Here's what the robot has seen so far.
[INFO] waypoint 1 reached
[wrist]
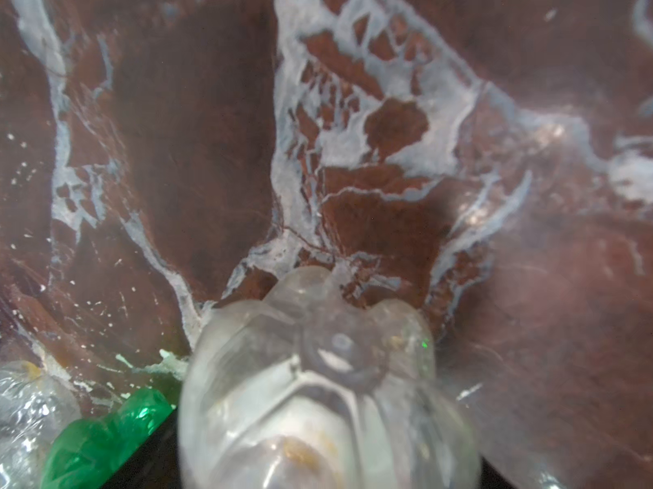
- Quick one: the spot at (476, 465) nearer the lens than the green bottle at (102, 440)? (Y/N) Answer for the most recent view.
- Y
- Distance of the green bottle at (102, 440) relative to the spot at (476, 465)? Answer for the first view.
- approx 13.5 centimetres
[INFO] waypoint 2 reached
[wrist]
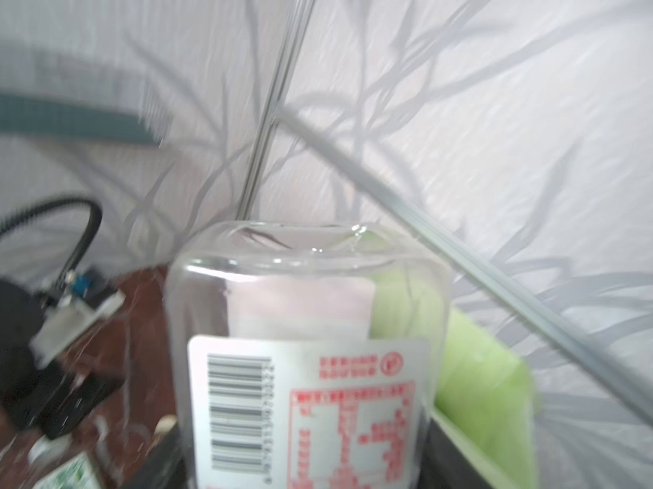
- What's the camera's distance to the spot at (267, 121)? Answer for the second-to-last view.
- The camera is 7.5 centimetres from the spot at (267, 121).
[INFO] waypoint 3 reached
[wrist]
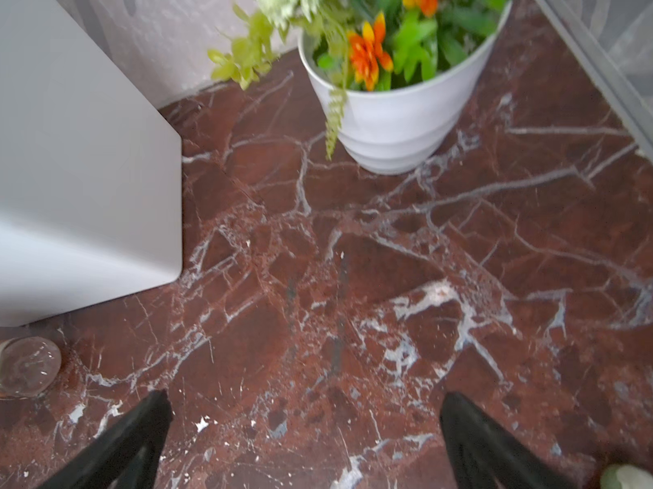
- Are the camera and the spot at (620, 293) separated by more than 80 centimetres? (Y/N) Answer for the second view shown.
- N
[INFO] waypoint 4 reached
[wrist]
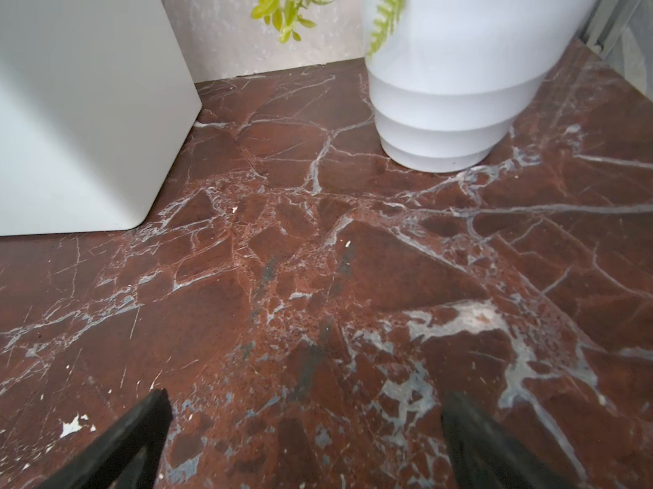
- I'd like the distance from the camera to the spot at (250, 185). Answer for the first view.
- The spot at (250, 185) sits about 8.3 centimetres away.
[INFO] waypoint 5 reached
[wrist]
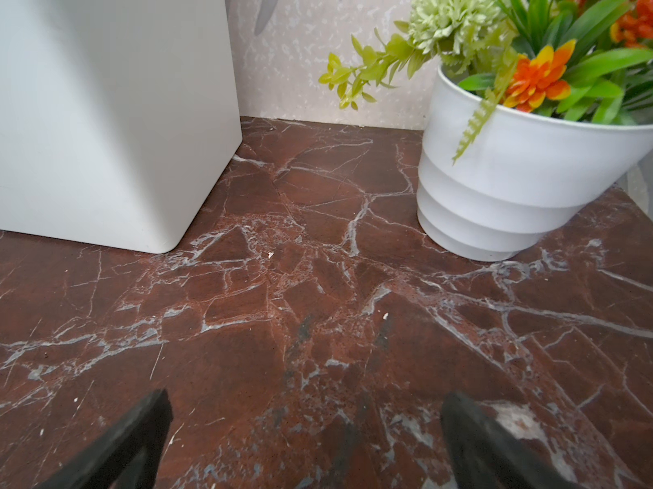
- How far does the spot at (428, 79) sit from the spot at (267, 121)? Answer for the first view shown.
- Just about 4.1 centimetres.
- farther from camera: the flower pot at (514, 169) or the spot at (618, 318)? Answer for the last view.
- The spot at (618, 318), I'd say.
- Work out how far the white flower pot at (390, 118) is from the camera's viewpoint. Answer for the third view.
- I'd say 18.3 centimetres.
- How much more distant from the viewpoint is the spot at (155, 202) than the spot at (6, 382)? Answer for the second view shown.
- Roughly 42.3 centimetres farther from the camera.
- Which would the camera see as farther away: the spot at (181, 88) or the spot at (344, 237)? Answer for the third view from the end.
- It would be the spot at (181, 88).
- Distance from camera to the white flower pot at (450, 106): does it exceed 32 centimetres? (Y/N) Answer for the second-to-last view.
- N
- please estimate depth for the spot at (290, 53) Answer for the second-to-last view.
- It's 38.8 centimetres away.
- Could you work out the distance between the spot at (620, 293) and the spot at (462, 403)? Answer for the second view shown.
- Roughly 27.2 centimetres.
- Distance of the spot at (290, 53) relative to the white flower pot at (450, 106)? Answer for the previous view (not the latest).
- Close to 30.6 centimetres.
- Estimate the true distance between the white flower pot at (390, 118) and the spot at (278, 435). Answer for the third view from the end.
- Around 24.5 centimetres, point to point.
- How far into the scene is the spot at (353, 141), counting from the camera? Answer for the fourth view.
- 26.4 centimetres.
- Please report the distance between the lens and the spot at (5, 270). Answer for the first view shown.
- Looks like 11.9 centimetres.
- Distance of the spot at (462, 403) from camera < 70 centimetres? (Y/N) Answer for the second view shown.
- Y
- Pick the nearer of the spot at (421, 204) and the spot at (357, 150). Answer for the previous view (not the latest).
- The closer one is the spot at (421, 204).
